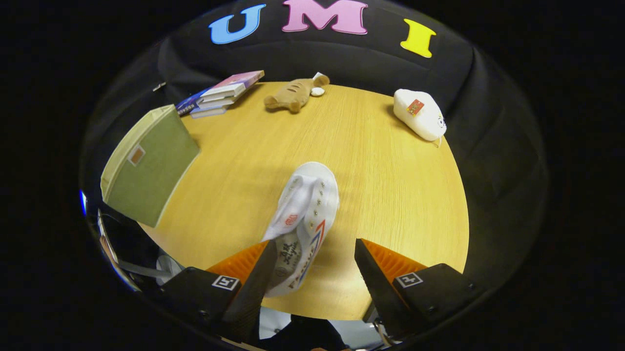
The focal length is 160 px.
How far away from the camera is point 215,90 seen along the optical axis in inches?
15.17

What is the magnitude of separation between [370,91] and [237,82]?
552mm

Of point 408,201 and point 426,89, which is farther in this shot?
point 426,89

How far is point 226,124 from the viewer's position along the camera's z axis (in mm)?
411

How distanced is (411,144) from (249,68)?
84.4cm

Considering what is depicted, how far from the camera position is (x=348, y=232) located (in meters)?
0.23

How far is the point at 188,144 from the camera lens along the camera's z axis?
0.29 metres

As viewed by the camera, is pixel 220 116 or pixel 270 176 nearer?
pixel 270 176

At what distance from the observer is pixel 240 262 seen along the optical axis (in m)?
0.10

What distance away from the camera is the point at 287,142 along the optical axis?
0.35m

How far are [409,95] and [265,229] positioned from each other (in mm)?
510

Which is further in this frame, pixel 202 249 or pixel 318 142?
pixel 318 142

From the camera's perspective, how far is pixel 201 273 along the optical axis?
63 millimetres

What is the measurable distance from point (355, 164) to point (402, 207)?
13.5cm

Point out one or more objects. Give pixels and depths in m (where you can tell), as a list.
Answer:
- wooden bench [390,194]: 0.274 m
- green storage box [151,166]

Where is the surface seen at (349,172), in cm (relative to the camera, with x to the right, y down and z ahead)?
(6.2, -2.0, 30.3)

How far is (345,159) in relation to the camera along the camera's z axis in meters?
0.32

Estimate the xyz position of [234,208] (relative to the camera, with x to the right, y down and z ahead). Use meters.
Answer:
(-0.145, 0.055, 0.253)
